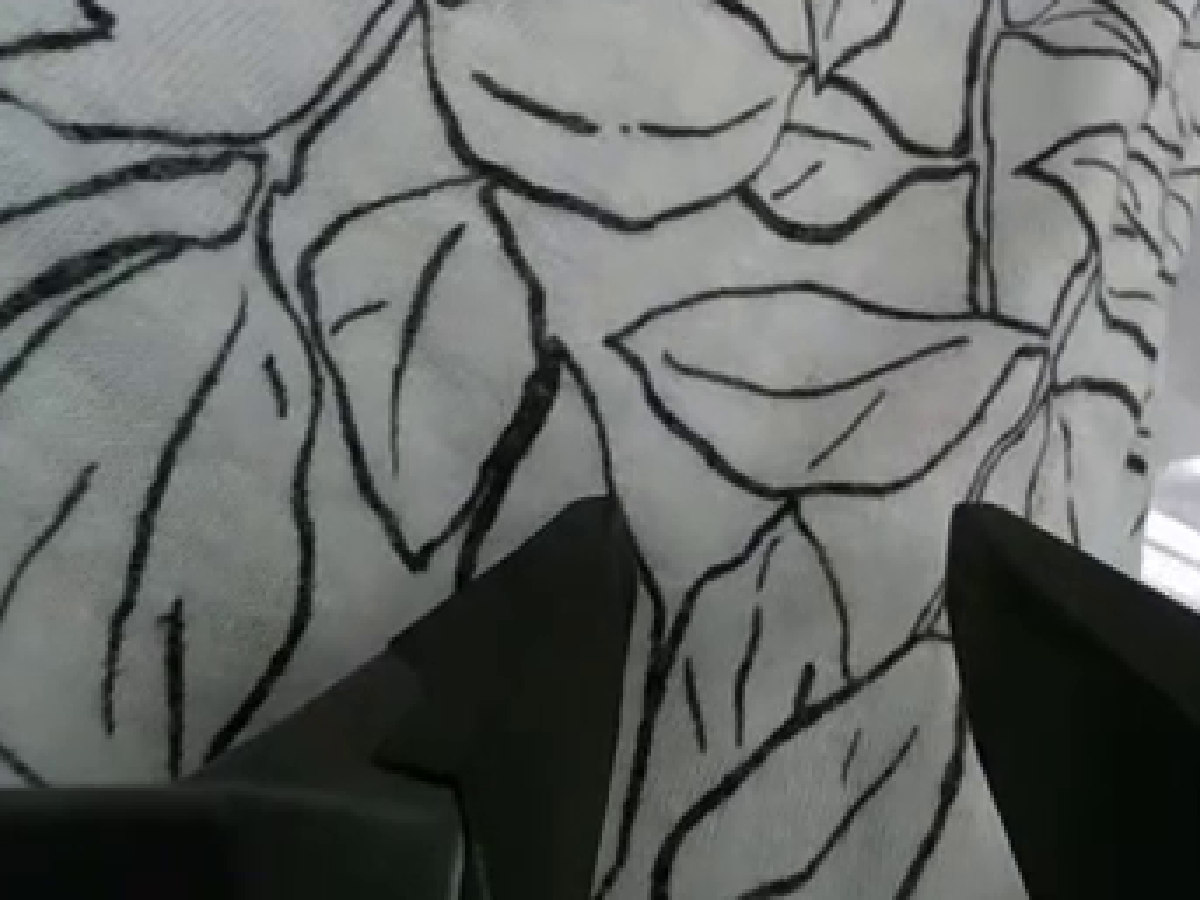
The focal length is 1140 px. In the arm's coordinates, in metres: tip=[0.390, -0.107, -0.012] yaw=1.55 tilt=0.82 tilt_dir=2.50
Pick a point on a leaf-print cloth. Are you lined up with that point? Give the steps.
Leaf-print cloth: pixel (295, 145)
Where the gripper would land if lowered vertically: (754, 567)
Error right in the picture ~ -0.049 m
Error up in the picture ~ 0.032 m
Picture right, in the arm's axes = (cos(yaw), sin(yaw)) = (cos(1.55), sin(1.55)) = (0.021, 1.000)
Picture up, in the arm's axes = (-sin(yaw), cos(yaw)) = (-1.000, 0.021)
Move = error right * picture right + error up * picture up = -0.049 * (0.021, 1.000) + 0.032 * (-1.000, 0.021) = (-0.033, -0.048) m
New position = tip + move = (0.390, -0.107) + (-0.033, -0.048) = (0.357, -0.155) m
Length of the move = sqrt((-0.033)**2 + (-0.048)**2) = 0.058 m
Lined up (within 0.02 m)? 0.058 >= 0.02, so no
